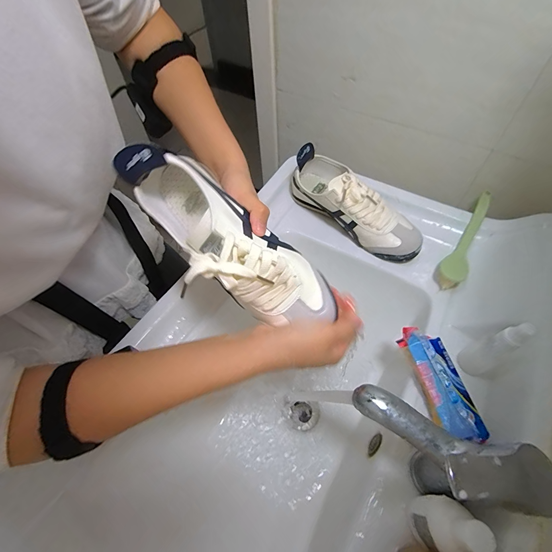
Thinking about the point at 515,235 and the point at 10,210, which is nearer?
the point at 10,210

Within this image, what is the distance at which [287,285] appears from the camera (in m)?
0.308

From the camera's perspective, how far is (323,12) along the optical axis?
500mm

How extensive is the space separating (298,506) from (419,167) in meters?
0.625

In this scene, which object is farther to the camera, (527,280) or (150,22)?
(527,280)

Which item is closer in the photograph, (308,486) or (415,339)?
(415,339)

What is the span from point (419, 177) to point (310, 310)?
0.461 meters

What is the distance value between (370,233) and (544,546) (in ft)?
1.261

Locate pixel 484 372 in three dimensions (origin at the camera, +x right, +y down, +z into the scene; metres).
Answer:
(0.273, 0.127, 0.394)

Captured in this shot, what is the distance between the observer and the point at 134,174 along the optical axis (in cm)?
27.8

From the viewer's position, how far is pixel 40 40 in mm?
207

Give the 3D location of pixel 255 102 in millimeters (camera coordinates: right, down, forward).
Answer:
(-47, -406, 704)

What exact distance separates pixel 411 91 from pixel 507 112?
0.149 meters

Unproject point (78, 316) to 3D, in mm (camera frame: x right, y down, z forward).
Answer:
(-269, 55, 410)

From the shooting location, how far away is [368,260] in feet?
1.714

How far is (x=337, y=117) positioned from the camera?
0.628 metres

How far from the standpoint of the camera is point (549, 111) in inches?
17.00

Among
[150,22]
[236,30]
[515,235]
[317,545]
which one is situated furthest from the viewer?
[236,30]

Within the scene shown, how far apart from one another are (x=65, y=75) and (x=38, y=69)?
0.81 inches

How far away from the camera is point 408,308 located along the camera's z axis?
1.608 ft

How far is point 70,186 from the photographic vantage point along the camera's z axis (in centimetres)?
26.5

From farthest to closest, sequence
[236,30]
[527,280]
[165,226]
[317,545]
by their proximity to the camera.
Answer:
[236,30]
[527,280]
[317,545]
[165,226]

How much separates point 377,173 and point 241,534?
0.675 meters
